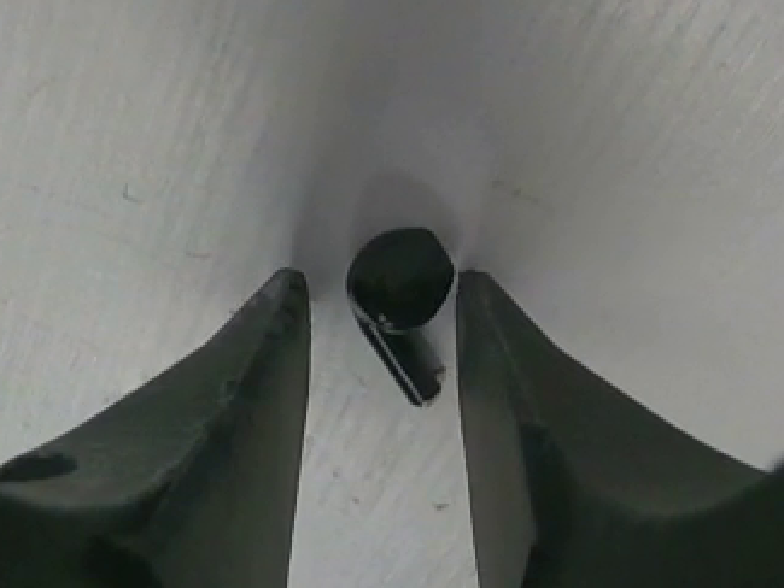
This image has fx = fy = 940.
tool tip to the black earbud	0.3 cm
